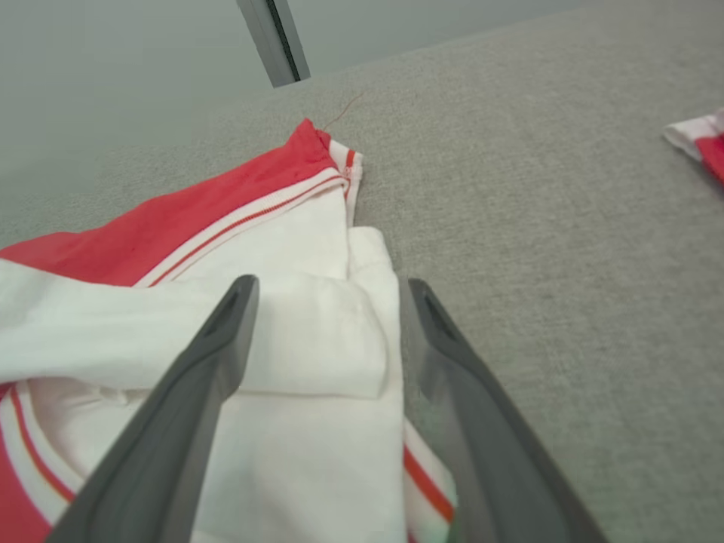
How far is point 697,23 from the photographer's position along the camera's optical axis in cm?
21.3

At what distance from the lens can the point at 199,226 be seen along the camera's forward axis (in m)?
0.157

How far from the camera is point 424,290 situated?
0.330 feet

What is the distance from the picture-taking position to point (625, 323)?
111 millimetres

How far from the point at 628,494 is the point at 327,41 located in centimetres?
59.1

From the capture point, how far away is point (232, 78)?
55.0 cm

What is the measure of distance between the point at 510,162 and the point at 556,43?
12.7cm

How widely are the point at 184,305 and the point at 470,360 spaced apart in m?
0.095

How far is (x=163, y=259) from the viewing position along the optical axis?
0.496 feet

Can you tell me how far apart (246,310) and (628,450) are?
10.0 centimetres

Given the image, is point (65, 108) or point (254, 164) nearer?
point (254, 164)

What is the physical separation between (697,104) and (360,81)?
0.605 ft

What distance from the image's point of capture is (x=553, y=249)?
0.430 ft

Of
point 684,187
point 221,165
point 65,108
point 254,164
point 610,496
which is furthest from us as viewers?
point 65,108

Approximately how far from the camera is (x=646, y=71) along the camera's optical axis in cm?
18.8

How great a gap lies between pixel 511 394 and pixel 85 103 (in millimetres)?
741

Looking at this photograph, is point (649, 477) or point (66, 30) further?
point (66, 30)

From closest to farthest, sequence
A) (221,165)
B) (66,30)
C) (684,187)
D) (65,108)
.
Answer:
(684,187), (221,165), (66,30), (65,108)

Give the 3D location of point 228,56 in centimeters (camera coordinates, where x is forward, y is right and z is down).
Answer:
(52.7, -19.7, -31.8)

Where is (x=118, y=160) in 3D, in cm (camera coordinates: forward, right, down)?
(26.3, -18.3, -8.4)

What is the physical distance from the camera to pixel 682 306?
11.1cm

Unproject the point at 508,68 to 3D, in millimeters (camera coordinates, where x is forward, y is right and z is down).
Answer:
(220, 86, -119)

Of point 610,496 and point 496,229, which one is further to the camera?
point 496,229
